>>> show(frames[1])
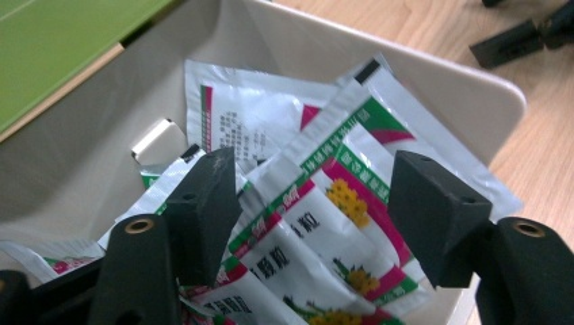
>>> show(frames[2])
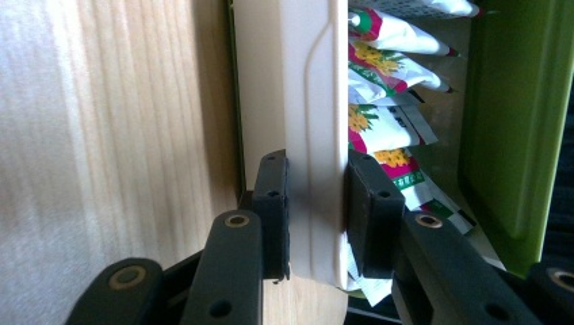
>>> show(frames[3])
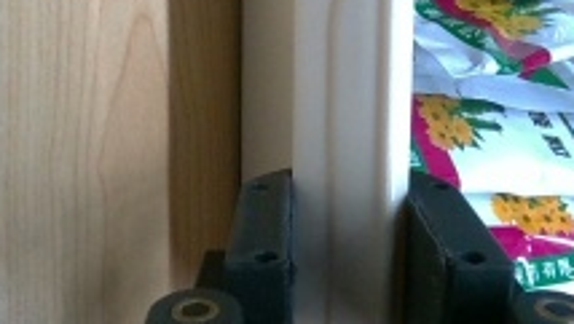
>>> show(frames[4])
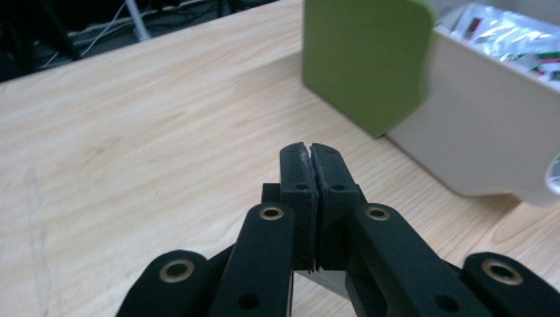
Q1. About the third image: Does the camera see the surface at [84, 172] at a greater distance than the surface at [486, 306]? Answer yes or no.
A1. Yes

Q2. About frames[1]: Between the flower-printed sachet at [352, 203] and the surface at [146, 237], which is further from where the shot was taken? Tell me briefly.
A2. That would be the flower-printed sachet at [352, 203].

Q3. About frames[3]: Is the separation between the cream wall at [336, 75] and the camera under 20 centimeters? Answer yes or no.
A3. Yes

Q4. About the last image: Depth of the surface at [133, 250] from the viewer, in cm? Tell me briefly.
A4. I'd estimate 22.0 centimeters.

